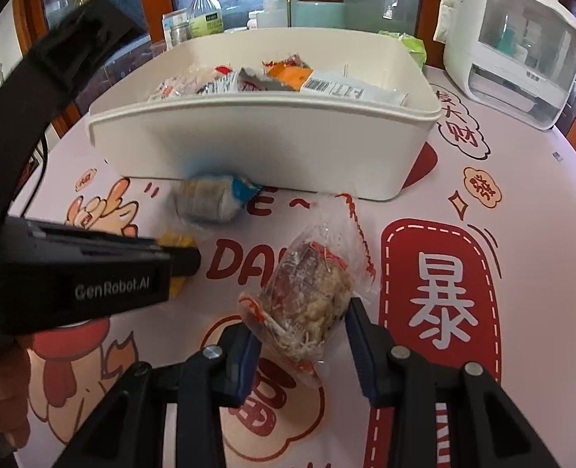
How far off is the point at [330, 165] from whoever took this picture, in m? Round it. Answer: 0.17
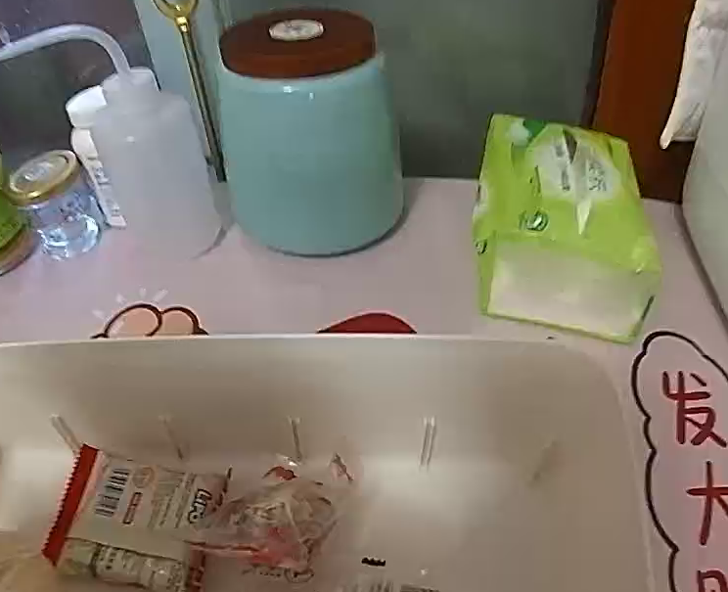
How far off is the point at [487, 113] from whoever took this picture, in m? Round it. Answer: 0.45
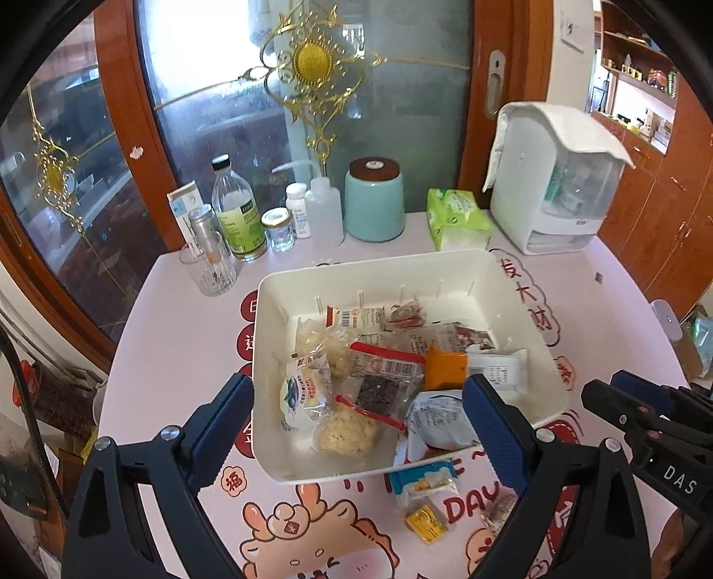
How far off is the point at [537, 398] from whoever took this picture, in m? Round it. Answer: 0.26
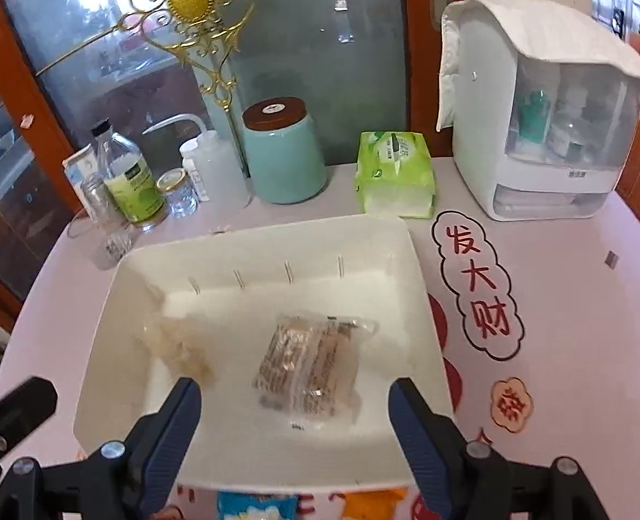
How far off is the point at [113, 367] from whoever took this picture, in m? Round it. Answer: 0.28
